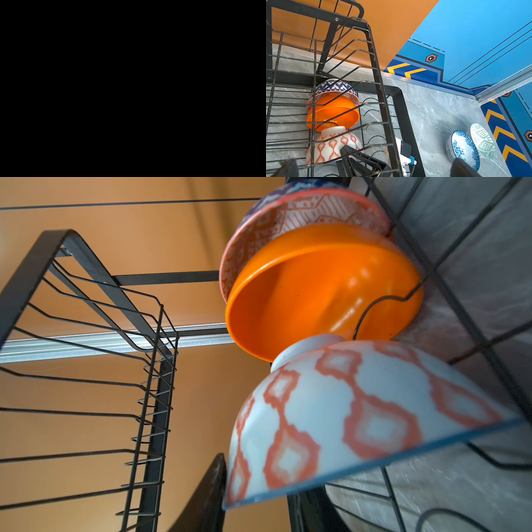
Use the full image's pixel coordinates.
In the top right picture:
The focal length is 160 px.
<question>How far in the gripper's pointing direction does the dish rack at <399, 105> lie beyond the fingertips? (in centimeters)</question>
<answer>approx. 33.5 centimeters</answer>
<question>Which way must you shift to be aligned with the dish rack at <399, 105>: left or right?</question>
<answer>right</answer>
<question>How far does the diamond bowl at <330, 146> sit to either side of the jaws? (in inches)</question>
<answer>left by 3.0 inches</answer>
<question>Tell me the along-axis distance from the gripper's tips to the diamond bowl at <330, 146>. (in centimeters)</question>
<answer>approx. 13.3 centimeters</answer>
